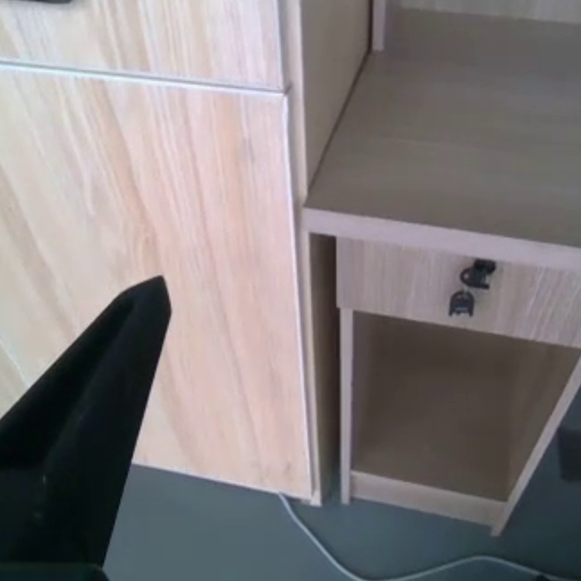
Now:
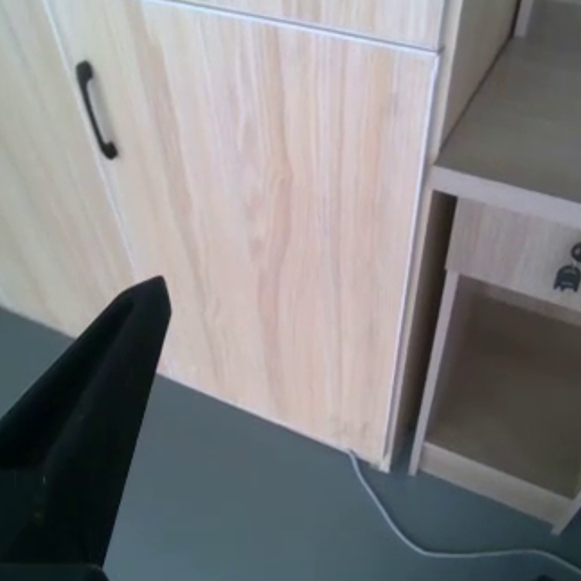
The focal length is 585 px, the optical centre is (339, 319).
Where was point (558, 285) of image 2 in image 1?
[453, 310]
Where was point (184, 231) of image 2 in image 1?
[50, 302]
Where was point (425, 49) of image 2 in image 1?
[270, 90]
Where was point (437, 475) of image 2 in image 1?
[371, 499]
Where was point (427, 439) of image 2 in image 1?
[353, 468]
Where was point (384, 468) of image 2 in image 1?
[315, 502]
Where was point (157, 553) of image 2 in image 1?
out of view
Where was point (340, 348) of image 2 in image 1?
[245, 397]
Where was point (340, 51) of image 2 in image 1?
[179, 100]
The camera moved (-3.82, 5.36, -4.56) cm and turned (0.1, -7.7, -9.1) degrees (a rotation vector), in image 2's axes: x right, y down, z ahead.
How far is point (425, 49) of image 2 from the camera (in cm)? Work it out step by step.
In image 1: (270, 90)
Lens distortion: small
With the camera's turn undone = (270, 90) rotated by (-0.1, 7.7, 9.1) degrees = (385, 90)
Shift in y = 90 - 49 = 41 px
Pixels from centre = 90 - 319 = -229 px
Depth = (focal length × move down - pixels from centre × move ahead) / shift = (585 × 5.36 - (-229) × (-4.56)) / 41 = (3135.6 - 1044.24) / 41 = 2091.36 / 41 = 51.0 cm
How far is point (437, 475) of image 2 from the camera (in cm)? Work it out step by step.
In image 1: (371, 499)
Lens distortion: small
With the camera's turn undone = (371, 499) rotated by (-0.1, 7.7, 9.1) degrees = (421, 512)
Shift in y = 512 - 475 = 37 px
Pixels from centre = 512 - 319 = 193 px
Depth = (focal length × move down - pixels from centre × move ahead) / shift = (585 × 5.36 - 193 × (-4.56)) / 37 = (3135.6 - (-880.08)) / 37 = 4015.68 / 37 = 108.5 cm
